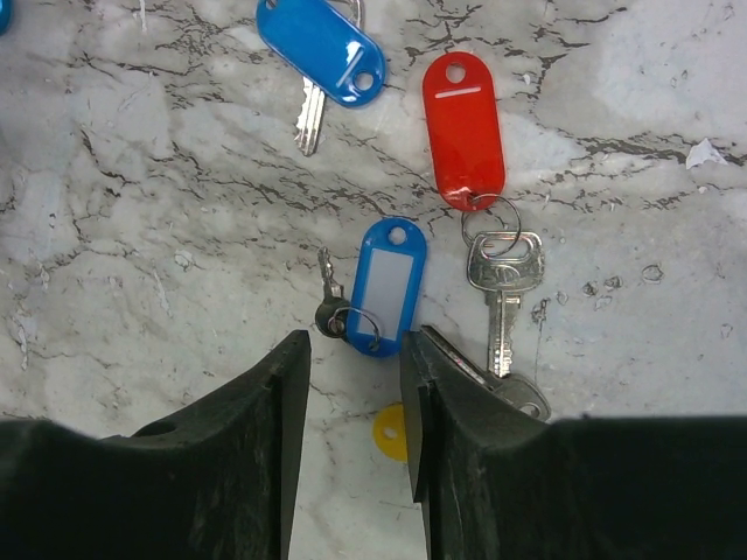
**Question:** Coming at the bare silver key seen at 504,277 from the same side as the blue-tagged key seen at 307,32: is that the right or left in the camera image?
**Answer:** Left.

**Question:** Would turning the camera right swing it away from or toward the bare silver key seen at 504,277?
**Answer:** Toward.

